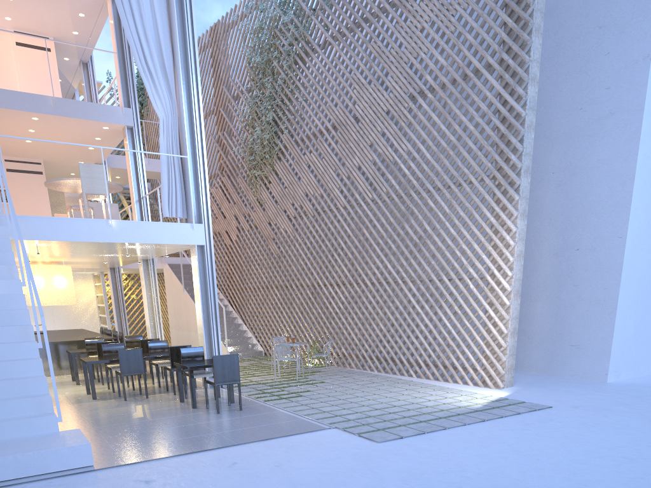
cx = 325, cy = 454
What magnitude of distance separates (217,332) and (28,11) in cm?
427

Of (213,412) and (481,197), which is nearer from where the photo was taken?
(213,412)

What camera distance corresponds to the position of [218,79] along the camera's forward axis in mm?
6919

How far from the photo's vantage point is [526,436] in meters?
3.03

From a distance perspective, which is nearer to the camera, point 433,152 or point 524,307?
point 433,152

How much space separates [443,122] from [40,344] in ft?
12.1

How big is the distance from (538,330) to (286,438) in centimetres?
332

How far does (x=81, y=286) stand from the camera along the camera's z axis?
8994mm

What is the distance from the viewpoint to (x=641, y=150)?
163 inches

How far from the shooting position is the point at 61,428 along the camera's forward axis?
3433 millimetres

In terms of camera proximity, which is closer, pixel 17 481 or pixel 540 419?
pixel 17 481

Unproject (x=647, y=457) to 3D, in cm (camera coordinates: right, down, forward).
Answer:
(161, 1, 262)

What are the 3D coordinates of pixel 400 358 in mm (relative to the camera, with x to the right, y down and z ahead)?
(764, -978, 5350)

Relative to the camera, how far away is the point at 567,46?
446cm

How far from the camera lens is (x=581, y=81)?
4413mm

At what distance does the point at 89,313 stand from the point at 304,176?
5160 mm

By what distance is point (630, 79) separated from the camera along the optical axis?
4.10m

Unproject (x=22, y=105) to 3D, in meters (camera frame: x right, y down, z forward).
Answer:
(-2.91, -3.36, 5.03)

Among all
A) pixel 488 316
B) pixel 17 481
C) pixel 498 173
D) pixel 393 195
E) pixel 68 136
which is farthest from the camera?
pixel 68 136

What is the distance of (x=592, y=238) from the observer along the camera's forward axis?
456 centimetres

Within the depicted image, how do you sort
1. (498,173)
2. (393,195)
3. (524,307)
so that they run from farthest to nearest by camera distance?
(524,307), (393,195), (498,173)

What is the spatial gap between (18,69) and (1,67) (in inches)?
6.5

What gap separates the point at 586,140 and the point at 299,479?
4183 mm
